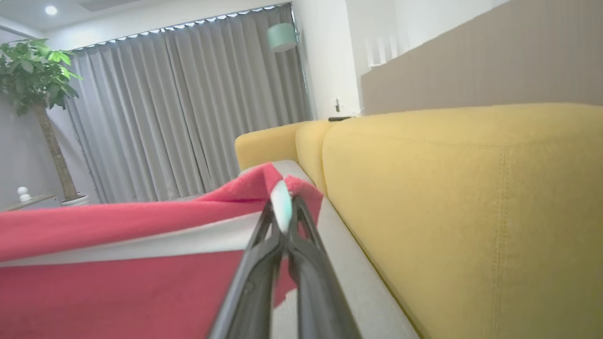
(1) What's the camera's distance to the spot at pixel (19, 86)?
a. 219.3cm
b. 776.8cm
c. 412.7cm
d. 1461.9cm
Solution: a
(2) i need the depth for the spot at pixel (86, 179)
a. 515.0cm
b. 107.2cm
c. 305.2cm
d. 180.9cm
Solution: c
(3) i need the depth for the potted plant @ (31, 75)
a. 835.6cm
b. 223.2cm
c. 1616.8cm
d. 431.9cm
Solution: b
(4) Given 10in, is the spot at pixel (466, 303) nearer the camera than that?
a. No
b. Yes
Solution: a
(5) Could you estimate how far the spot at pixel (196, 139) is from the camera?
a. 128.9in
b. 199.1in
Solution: a
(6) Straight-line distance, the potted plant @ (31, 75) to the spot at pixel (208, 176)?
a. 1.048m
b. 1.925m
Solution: b
